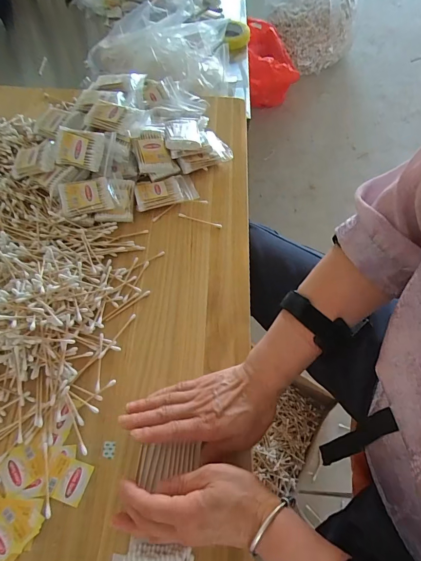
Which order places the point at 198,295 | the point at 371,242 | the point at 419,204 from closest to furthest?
the point at 419,204, the point at 371,242, the point at 198,295

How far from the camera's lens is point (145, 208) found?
0.544 metres

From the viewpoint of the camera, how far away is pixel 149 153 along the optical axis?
0.555 m

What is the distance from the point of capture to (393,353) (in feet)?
0.924

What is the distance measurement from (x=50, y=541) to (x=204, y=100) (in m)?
0.713

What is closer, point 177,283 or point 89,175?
point 177,283

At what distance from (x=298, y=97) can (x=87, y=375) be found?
143.0 cm

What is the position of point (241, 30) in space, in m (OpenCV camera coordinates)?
(0.079, -0.637, 0.891)

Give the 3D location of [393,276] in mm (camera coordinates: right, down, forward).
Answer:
(169, -3, 322)

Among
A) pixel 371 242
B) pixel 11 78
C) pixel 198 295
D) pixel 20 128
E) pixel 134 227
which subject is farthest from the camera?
pixel 11 78

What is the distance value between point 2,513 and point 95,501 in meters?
0.092

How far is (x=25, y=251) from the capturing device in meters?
0.471

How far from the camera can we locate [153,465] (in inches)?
14.69

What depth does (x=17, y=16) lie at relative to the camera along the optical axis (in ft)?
3.362

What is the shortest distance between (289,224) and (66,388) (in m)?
0.924

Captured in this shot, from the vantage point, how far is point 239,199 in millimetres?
600

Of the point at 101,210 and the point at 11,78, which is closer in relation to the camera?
the point at 101,210

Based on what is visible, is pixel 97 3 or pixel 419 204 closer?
pixel 419 204

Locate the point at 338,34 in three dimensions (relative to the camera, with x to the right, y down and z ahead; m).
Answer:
(0.527, -1.014, 1.439)

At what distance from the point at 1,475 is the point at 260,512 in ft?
0.902

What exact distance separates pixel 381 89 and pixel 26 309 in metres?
1.660

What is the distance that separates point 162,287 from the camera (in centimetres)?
49.2

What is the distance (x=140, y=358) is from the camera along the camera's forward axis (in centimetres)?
44.1
